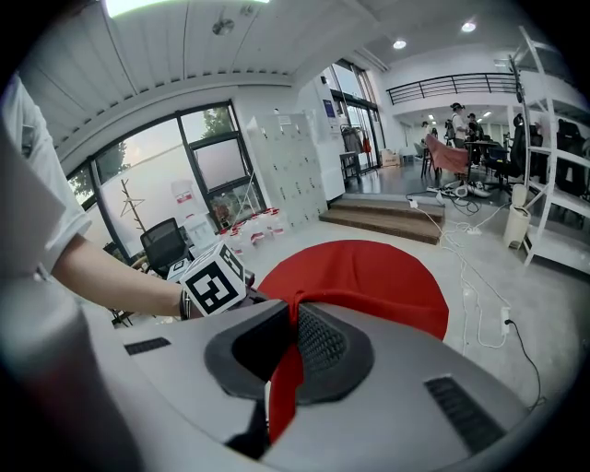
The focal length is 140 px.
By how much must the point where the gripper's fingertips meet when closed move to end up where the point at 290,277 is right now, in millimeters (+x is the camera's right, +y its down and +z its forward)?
(-10, 70, 298)

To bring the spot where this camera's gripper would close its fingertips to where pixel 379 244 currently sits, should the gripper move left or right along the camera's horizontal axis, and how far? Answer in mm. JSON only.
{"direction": "right", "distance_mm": 278}

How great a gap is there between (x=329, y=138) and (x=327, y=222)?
199.0 centimetres

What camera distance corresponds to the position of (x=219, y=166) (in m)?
1.98

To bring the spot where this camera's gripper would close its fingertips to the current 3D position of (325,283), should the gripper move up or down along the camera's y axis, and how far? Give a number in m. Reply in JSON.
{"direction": "down", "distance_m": 0.069}

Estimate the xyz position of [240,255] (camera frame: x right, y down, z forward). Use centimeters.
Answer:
(-72.4, 24.3, 170.2)

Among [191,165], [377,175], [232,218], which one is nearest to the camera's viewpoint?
[191,165]

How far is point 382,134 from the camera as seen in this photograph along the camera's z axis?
4.08m

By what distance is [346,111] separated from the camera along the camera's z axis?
305.2 centimetres

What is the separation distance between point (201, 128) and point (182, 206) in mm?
1436

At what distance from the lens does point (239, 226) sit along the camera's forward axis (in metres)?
1.76

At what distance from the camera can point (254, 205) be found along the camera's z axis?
2.48 m

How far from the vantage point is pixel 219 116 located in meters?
1.74

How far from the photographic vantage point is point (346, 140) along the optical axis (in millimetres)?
2879

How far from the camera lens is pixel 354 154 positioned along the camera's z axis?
2.64 meters

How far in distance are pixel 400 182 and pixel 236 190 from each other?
307.7cm

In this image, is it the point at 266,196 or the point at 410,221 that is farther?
the point at 266,196

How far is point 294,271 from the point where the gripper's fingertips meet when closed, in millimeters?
328

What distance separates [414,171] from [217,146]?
4.31m

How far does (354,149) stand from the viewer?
289.9cm

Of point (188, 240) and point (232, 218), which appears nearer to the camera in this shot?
point (188, 240)

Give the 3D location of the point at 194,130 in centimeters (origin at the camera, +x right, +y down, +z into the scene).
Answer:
(-161.8, -170.2, 159.1)

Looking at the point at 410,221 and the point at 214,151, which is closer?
the point at 410,221

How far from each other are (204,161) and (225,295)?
2.50 meters

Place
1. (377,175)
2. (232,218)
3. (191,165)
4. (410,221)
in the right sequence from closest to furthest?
1. (410,221)
2. (191,165)
3. (232,218)
4. (377,175)

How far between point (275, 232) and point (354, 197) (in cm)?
151.7

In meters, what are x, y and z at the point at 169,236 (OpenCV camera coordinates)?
(-1.303, -0.006, 1.128)
